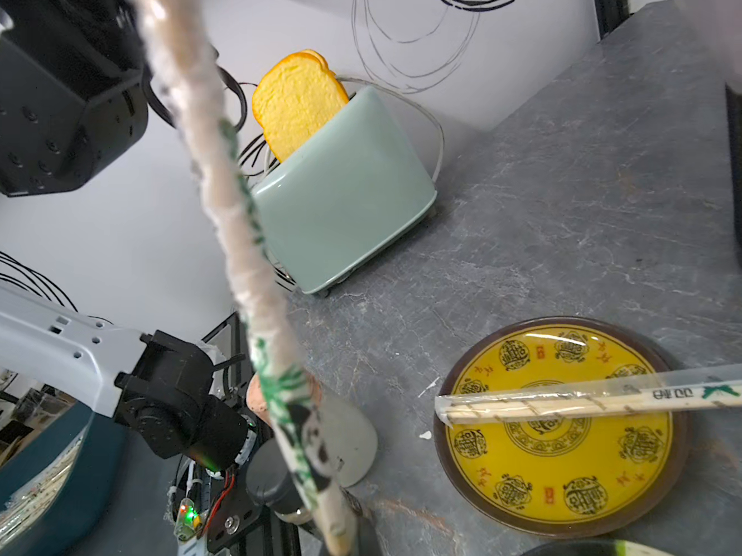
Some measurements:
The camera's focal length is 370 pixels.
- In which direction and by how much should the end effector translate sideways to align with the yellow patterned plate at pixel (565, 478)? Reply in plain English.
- I'd say 13.2cm to the right.
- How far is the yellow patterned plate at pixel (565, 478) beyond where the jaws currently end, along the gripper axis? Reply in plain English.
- 10.5cm forward.
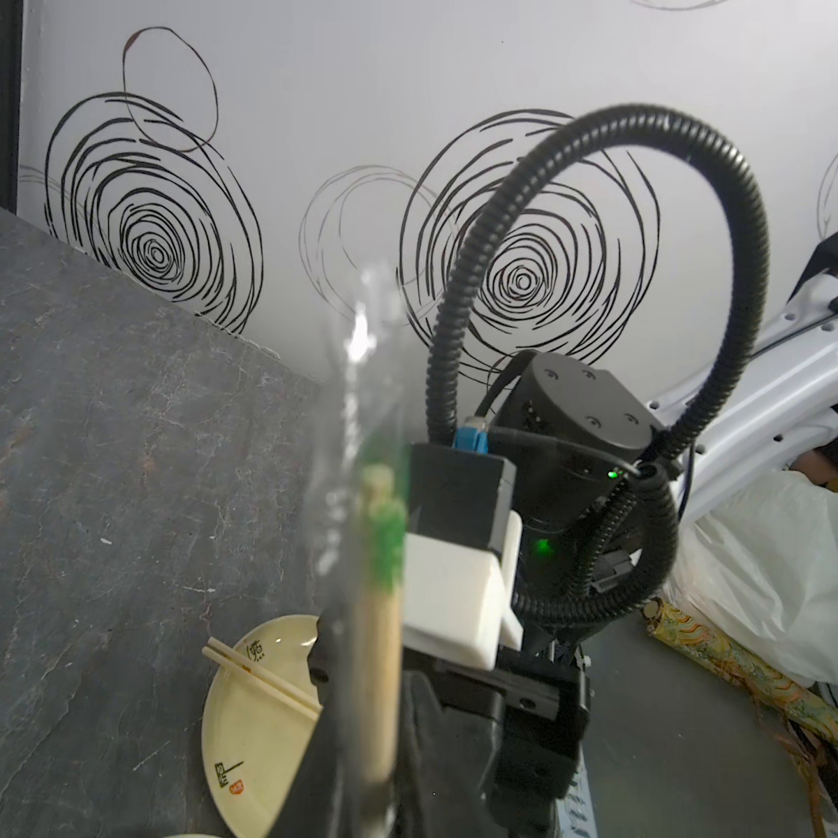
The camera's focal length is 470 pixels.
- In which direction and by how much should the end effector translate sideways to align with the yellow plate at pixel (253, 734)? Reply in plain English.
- I'd say 8.5cm to the left.
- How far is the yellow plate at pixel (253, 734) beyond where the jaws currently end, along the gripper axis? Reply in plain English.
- 13.4cm forward.
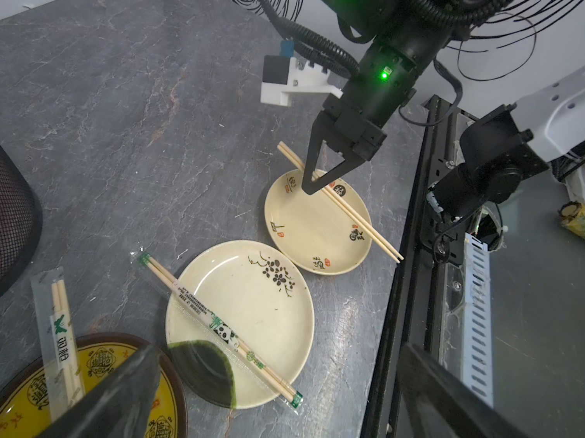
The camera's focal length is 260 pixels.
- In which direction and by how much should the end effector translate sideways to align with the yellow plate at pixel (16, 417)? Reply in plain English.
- I'd say 20.2cm to the left.
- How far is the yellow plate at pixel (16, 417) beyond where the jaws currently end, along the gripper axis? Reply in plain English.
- 4.9cm forward.
